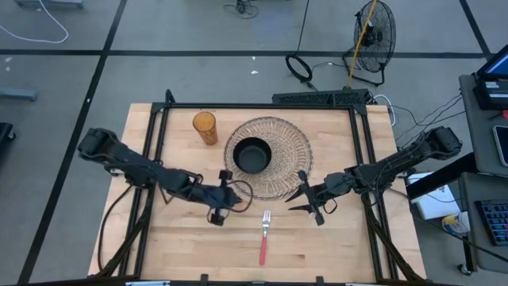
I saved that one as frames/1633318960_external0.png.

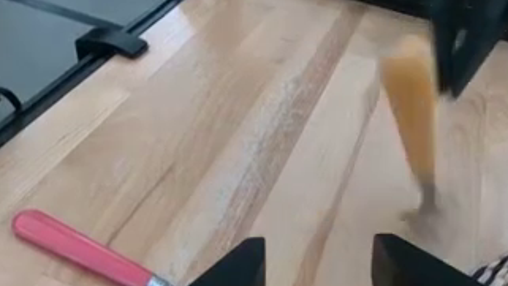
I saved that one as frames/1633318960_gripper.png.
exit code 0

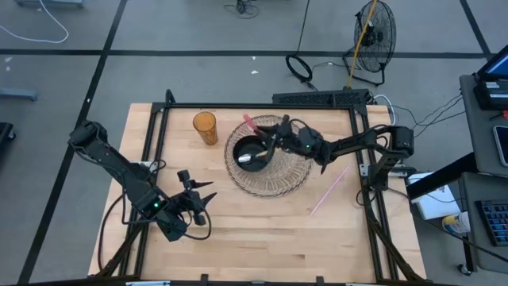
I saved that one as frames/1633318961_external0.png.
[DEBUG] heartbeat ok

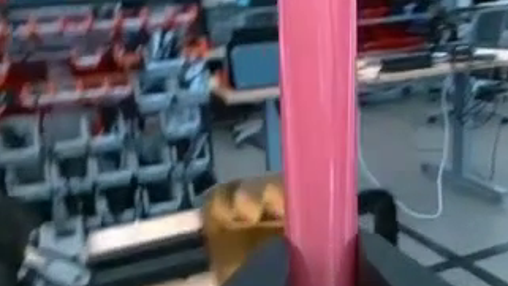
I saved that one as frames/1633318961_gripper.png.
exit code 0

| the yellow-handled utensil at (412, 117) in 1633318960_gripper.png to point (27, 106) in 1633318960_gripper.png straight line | 0.287 m |
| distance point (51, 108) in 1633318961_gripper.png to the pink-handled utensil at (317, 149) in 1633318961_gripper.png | 2.083 m |
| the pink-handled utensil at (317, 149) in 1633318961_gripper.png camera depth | 0.102 m |
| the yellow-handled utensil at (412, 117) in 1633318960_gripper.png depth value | 0.265 m |
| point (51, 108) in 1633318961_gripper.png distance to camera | 2.021 m |
